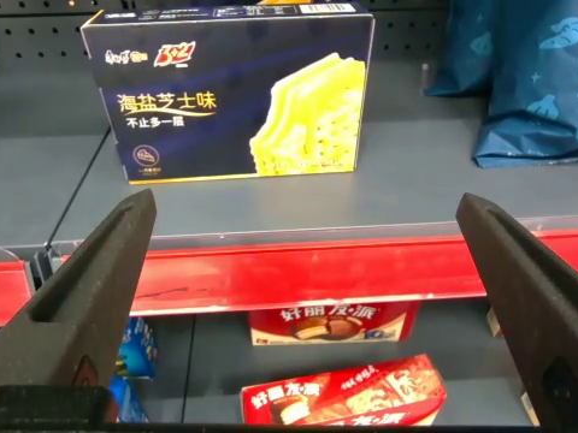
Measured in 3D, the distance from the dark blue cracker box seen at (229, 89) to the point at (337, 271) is 5.3 inches.
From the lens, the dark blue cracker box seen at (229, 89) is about 9.9 inches away.
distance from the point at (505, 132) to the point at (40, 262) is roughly 12.7 inches
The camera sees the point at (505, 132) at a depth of 11.3 inches.
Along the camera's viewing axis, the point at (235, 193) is 10.6 inches out.
